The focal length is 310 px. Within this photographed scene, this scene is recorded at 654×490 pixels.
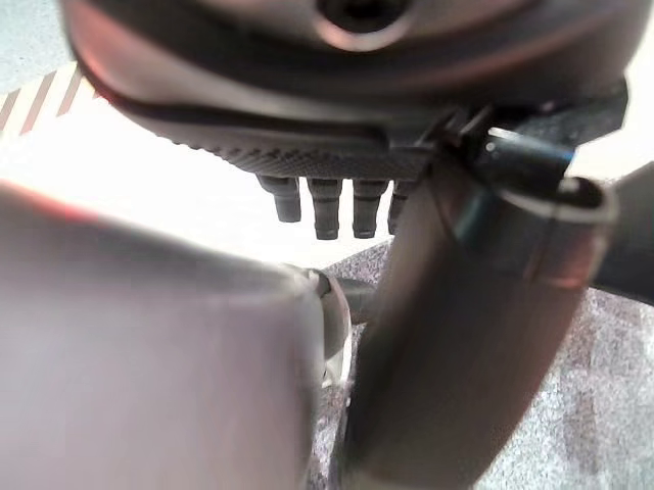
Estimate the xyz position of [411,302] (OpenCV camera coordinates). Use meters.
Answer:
(0.013, 0.008, 0.057)

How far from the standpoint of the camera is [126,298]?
6.5cm

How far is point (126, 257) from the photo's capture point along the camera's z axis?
2.77 inches

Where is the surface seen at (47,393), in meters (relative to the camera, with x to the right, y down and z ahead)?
(-0.049, 0.022, 0.051)

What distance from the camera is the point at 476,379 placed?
57 millimetres

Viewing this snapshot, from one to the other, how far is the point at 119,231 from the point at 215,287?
2.6 cm

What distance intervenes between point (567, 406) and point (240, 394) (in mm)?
574

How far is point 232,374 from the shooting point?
0.081 meters

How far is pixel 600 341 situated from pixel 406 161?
604mm

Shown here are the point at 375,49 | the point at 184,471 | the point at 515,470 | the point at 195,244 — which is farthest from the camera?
the point at 515,470

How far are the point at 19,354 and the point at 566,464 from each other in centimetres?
64.0

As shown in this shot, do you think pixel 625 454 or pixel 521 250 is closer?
pixel 521 250

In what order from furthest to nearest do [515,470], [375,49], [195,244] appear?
1. [515,470]
2. [195,244]
3. [375,49]

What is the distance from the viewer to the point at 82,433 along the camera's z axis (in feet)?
0.172

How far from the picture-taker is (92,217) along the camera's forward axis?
0.075 m

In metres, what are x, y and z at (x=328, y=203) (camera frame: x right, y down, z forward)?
(-0.007, -0.029, 0.162)

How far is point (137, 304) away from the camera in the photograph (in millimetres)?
67

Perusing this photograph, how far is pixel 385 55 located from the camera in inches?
1.83

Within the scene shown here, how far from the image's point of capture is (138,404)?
0.192 ft

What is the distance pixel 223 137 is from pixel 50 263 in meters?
0.042

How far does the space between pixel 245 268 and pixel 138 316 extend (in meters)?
0.042

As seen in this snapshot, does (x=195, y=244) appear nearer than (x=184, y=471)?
No

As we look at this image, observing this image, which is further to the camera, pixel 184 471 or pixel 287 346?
pixel 287 346
